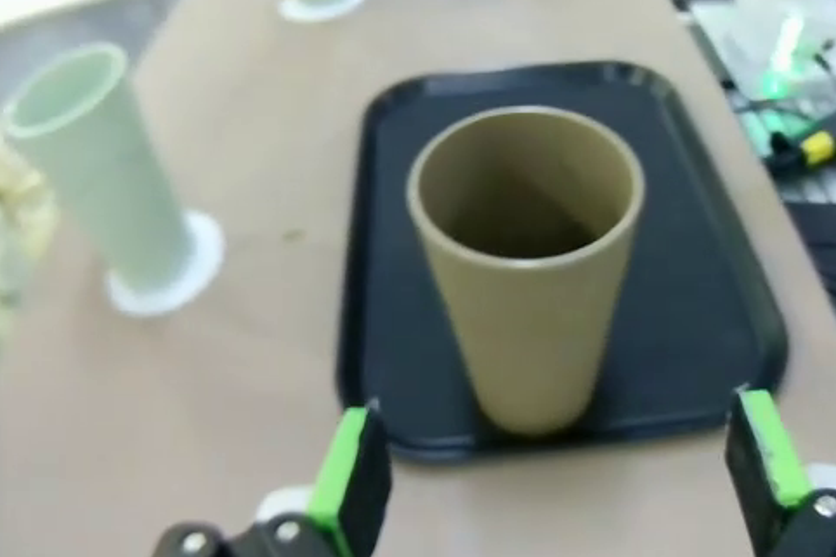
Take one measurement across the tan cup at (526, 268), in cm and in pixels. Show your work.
True span: about 7.8 cm
Edge pixels: (442, 299), (634, 231)
Span in the image = sqrt((634 - 442)^2 + (299 - 231)^2) = 204 px
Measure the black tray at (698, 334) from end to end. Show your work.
True span: about 26.3 cm
Edge pixels: (345, 280), (745, 232)
Span in the image = sqrt((745 - 345)^2 + (280 - 232)^2) = 403 px
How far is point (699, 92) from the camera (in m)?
0.524
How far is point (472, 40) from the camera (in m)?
0.597
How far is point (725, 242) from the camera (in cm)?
40.8
